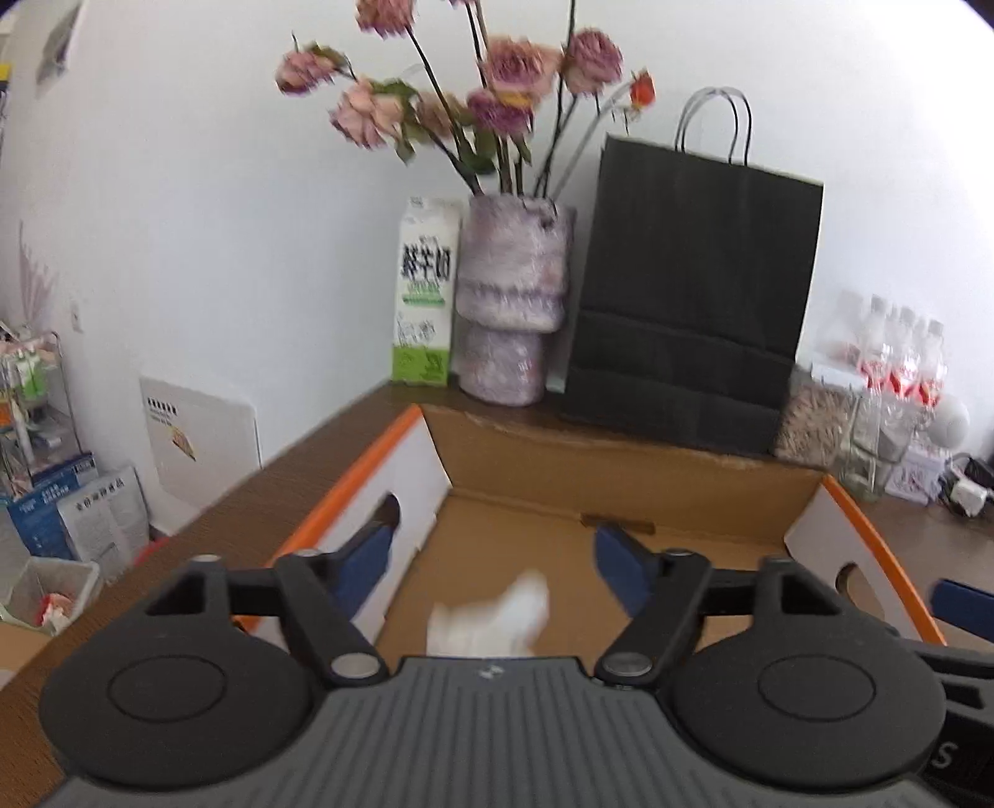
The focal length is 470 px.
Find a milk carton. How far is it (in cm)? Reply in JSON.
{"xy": [429, 225], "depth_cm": 52.0}
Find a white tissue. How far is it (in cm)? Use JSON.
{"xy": [502, 626], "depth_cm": 24.5}
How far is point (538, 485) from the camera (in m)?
0.348
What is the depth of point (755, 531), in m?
0.328
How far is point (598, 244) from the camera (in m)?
0.466
